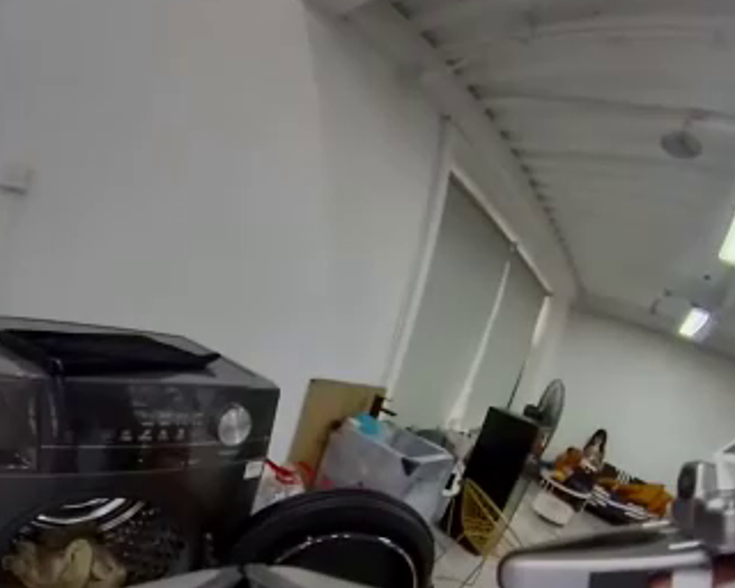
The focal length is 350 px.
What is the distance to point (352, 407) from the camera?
1.814 metres

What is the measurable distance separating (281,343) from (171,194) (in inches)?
29.12

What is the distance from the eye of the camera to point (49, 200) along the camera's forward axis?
0.748 meters

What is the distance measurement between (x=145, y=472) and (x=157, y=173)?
3.231ft

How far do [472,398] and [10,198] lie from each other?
3.941 m

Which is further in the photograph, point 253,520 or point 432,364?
point 432,364

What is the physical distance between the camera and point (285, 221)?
1.417 metres

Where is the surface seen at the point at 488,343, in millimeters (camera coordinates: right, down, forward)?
(1237, 457, 3717)

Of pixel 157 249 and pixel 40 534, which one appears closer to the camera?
pixel 40 534

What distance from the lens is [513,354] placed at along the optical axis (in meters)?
4.479

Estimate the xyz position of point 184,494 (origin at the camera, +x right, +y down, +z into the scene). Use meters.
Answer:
(-0.266, 0.304, 0.416)

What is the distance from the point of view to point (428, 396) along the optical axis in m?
2.876

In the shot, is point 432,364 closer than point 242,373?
No

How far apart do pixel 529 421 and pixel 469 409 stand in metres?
1.424

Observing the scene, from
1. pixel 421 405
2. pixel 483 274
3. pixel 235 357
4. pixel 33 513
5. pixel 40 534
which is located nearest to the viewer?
pixel 33 513

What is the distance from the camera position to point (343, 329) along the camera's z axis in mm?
1746

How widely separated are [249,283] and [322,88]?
36.34 inches

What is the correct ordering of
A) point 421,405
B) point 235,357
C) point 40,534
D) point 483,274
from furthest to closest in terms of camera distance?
point 483,274, point 421,405, point 235,357, point 40,534

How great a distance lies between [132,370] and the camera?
0.376 metres

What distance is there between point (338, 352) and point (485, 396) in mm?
2872

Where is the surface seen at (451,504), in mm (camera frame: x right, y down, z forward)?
(705, 1451, 2326)

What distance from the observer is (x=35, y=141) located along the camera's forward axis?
0.710 metres

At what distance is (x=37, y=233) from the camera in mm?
724
